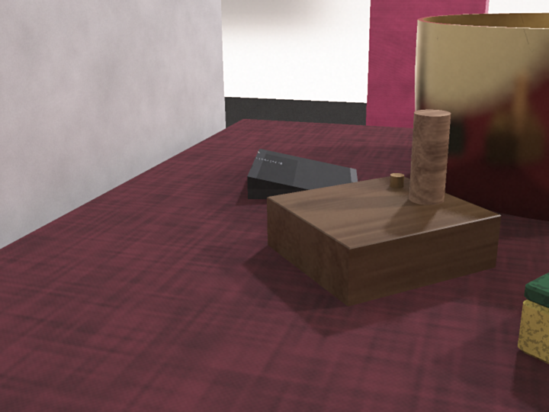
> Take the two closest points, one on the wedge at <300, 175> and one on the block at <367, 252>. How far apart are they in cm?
approximately 3.9 centimetres
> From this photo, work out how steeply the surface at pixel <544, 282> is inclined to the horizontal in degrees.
approximately 0°
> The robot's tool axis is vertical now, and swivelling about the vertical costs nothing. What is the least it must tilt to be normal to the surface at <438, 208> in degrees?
approximately 1°
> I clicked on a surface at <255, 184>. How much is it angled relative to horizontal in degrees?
approximately 90°
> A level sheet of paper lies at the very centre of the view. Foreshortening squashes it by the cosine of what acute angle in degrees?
approximately 71°
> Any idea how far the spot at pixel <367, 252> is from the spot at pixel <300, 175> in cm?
approximately 17.1 centimetres
